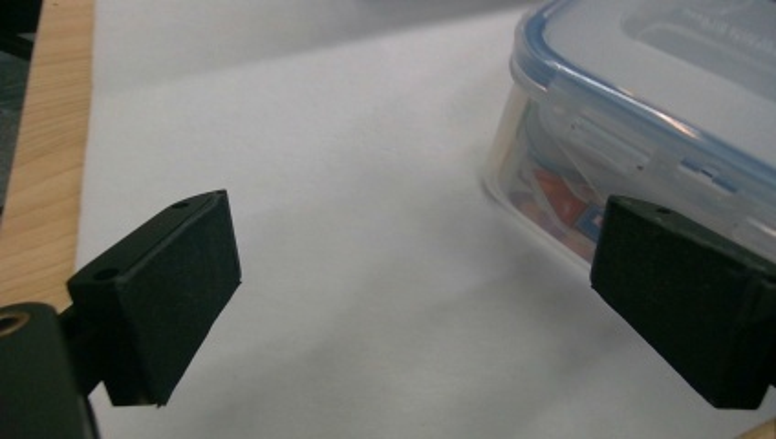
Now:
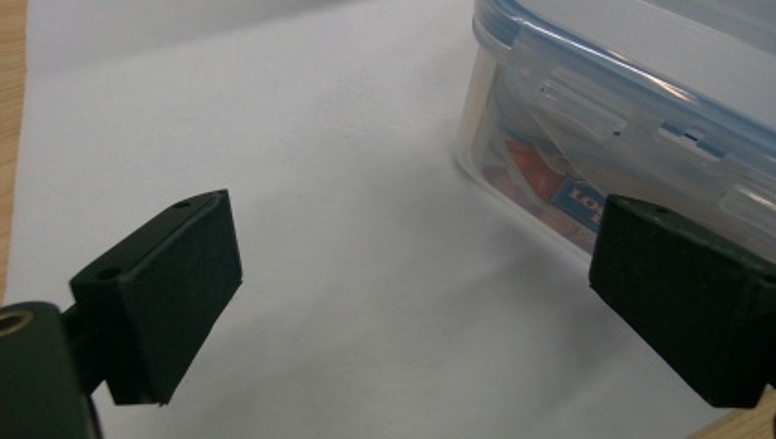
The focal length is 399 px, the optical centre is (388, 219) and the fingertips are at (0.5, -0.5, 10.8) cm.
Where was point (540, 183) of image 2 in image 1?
[564, 209]
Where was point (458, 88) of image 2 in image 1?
[486, 118]
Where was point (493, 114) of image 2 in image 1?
[522, 144]
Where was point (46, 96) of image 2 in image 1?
[111, 110]
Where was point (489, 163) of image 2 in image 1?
[516, 189]
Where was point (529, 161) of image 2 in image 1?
[555, 189]
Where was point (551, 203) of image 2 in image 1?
[575, 228]
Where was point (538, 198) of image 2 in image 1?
[562, 223]
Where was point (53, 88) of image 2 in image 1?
[117, 104]
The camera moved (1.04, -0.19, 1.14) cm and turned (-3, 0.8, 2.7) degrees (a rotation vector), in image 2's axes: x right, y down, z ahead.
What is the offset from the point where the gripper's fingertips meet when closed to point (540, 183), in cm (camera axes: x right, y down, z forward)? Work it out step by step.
Match in image 1: (564, 209)
Lens distortion: small
Corrected for the turn = (564, 209) rotated by (3, -0.8, -2.7) degrees = (557, 180)
Shift in x = 557 − 540 = 17 px
Pixels from centre = 557 − 388 = 169 px
Depth = (focal length × move right − pixels from centre × move ahead) ÷ shift = (399 × 1.04 − 169 × 1.14) ÷ 17 = (414.96 − 192.66) ÷ 17 = 222.3 ÷ 17 = 13.1 cm
Right of the camera = (x − centre x) × depth ÷ focal length = (540 − 388) × 13.1 ÷ 399 = 5.0 cm
Down from the camera = (y − centre y) × depth ÷ focal length = (183 − 219) × 13.1 ÷ 399 = -1.2 cm
From the fingertips = (right, down, depth) − fingertips = (5.0, -1.2, 13.1) − (0.5, -0.5, 10.8) = (4.5, -0.7, 2.3) cm
Would the fingertips close on that exact spot? no
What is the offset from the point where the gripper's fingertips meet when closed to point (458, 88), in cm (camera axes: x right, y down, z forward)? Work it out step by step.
Match in image 1: (486, 118)
Lens distortion: small
Corrected for the turn = (486, 118) rotated by (3, -0.8, -2.7) degrees = (476, 91)
Shift in x = 476 − 458 = 18 px
Pixels from centre = 476 − 388 = 88 px
Depth = (focal length × move right − pixels from centre × move ahead) ÷ shift = (399 × 1.04 − 88 × 1.14) ÷ 18 = (414.96 − 100.32) ÷ 18 = 314.64 ÷ 18 = 17.5 cm
Right of the camera = (x − centre x) × depth ÷ focal length = (458 − 388) × 17.5 ÷ 399 = 3.1 cm
Down from the camera = (y − centre y) × depth ÷ focal length = (88 − 219) × 17.5 ÷ 399 = -5.7 cm
From the fingertips = (right, down, depth) − fingertips = (3.1, -5.7, 17.5) − (0.5, -0.5, 10.8) = (2.6, -5.2, 6.7) cm
Would the fingertips close on that exact spot? no
